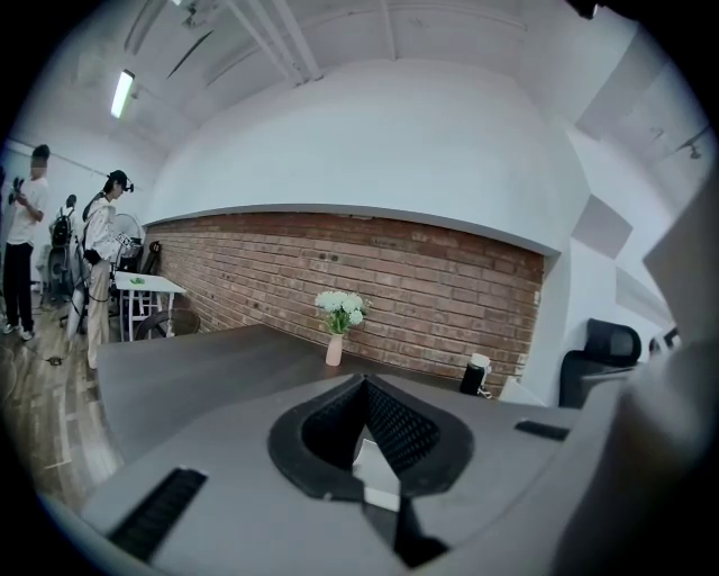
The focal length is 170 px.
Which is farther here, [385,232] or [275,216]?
[275,216]

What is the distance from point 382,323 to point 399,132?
0.958 metres

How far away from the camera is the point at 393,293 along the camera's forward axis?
774 millimetres

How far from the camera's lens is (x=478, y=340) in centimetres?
67.8

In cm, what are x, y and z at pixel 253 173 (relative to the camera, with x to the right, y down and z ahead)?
(-70.8, -74.6, 86.4)

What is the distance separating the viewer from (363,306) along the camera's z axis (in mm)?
632

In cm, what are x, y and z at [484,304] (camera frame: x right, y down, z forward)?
(55.7, 7.0, 68.1)

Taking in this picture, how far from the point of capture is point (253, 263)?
0.965m

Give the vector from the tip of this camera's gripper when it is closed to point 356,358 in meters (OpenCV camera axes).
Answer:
(-0.037, 0.267, 0.643)

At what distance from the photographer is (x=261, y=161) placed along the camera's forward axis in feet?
2.814

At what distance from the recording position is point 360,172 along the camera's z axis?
69.7 cm

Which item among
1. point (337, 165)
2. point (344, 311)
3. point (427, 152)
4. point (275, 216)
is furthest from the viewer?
point (275, 216)

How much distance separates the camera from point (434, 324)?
0.727m

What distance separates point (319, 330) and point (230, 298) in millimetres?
718

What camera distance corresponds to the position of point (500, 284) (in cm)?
66.8

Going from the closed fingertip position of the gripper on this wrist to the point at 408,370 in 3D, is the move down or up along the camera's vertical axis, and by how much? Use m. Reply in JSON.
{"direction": "down", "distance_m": 0.314}

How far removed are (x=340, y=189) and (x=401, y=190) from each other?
0.900 feet

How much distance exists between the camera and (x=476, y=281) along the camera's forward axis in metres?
0.695

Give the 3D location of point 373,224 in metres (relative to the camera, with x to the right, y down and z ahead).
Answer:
(0.053, -0.321, 0.812)

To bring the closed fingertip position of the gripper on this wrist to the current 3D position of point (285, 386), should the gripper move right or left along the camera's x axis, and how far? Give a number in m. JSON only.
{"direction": "left", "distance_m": 0.227}

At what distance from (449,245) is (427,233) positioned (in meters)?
0.120

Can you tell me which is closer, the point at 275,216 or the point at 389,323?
the point at 389,323

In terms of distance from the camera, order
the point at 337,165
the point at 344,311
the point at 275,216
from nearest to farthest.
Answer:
1. the point at 344,311
2. the point at 337,165
3. the point at 275,216

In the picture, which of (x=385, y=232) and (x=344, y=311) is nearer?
(x=344, y=311)

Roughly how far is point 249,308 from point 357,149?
3.594 feet

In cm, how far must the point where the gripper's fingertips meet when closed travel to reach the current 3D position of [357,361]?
65.9

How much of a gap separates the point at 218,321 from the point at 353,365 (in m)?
1.083
